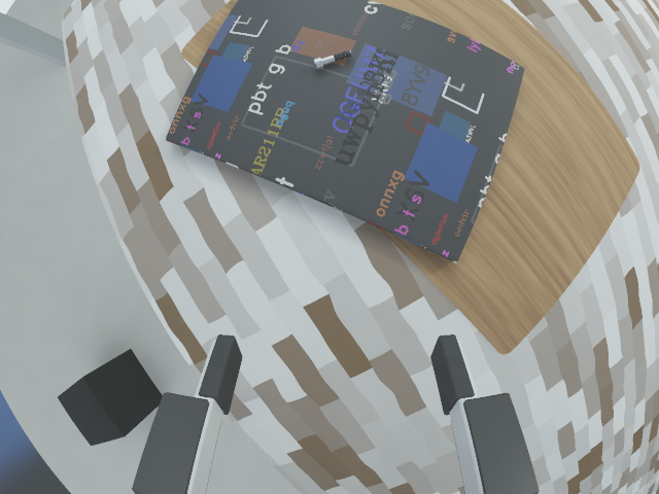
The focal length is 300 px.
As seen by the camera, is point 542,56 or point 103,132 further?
point 103,132

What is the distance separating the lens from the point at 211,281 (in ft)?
0.638

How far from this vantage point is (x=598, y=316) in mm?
163

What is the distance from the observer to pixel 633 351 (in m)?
0.159

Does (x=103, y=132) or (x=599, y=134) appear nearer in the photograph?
(x=599, y=134)

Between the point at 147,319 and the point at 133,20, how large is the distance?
1.200m

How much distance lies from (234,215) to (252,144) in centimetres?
4.8

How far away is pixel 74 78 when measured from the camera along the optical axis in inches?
7.69

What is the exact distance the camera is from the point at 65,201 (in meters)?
1.091

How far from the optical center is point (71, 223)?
109.6 cm

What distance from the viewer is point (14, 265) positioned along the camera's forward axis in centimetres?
123.1

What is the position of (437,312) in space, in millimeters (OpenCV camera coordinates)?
(69, 42, 179)

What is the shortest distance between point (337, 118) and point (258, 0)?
119 millimetres

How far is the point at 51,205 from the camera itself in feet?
3.644

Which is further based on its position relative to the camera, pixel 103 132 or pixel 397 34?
pixel 103 132

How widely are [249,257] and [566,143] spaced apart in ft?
0.782

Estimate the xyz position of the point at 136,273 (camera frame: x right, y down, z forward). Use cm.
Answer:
(-15.6, 2.1, 20.3)
